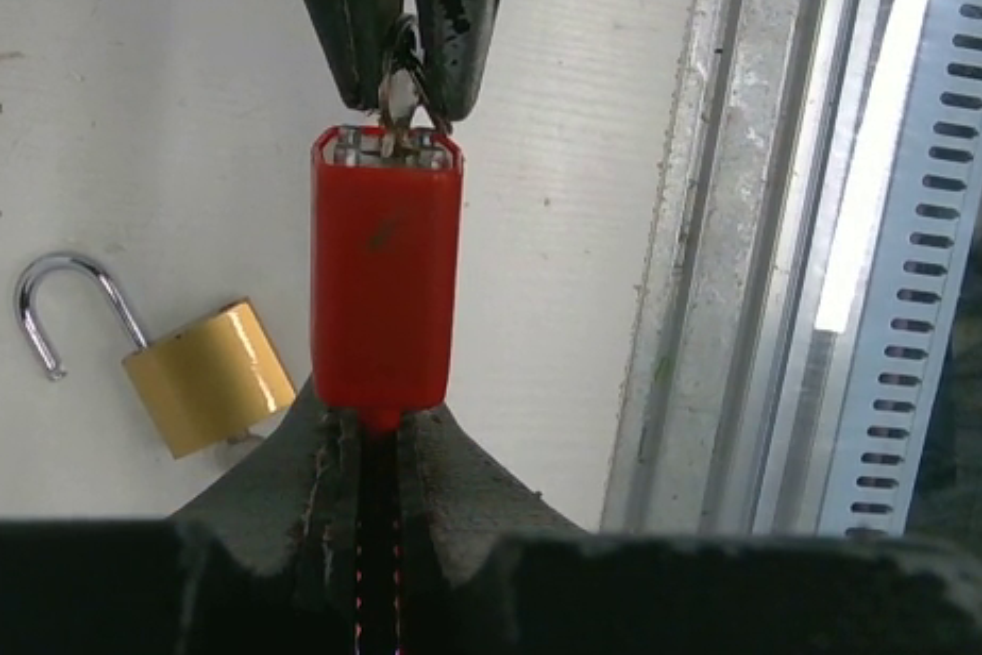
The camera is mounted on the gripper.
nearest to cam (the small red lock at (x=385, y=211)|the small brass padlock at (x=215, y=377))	the small red lock
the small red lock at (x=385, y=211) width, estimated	1.7 cm
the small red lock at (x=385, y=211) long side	3.5 cm
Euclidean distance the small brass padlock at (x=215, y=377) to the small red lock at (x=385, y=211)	19.7 cm
